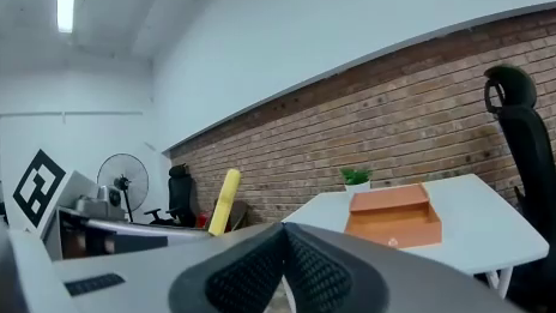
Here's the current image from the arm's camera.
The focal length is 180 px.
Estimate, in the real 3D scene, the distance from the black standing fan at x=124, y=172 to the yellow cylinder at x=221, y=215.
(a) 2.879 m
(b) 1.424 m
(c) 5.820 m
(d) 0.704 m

(a)

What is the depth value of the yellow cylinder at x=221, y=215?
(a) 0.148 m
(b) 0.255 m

(a)

